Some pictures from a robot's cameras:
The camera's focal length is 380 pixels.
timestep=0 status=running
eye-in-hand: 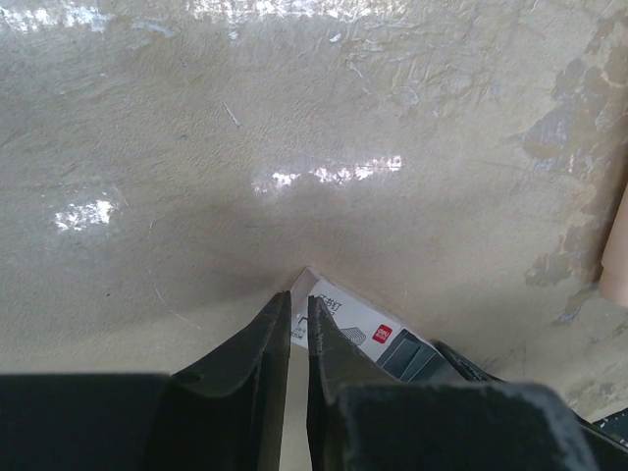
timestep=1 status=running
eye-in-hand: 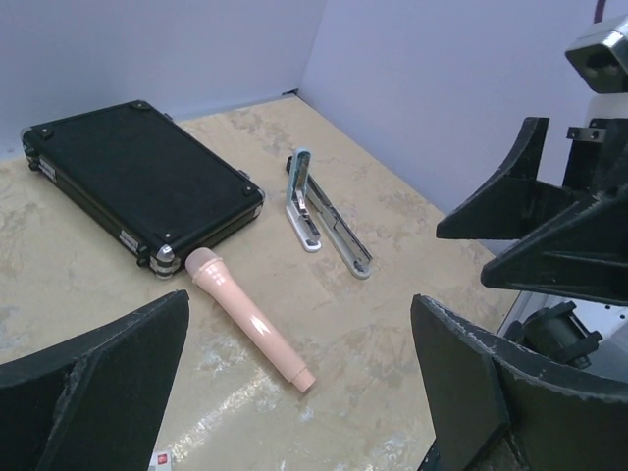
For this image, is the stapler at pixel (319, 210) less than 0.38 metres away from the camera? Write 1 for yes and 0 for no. 0
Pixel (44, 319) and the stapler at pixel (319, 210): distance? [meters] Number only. 0.439
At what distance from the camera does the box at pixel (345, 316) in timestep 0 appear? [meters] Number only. 0.171
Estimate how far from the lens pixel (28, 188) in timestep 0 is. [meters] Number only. 0.123
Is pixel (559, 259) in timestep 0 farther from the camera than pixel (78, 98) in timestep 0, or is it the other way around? pixel (559, 259) in timestep 0
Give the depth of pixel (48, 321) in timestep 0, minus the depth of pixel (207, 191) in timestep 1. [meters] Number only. -0.425
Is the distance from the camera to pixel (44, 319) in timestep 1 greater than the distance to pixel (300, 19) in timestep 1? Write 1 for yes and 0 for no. 0
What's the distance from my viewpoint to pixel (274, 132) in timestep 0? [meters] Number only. 0.142
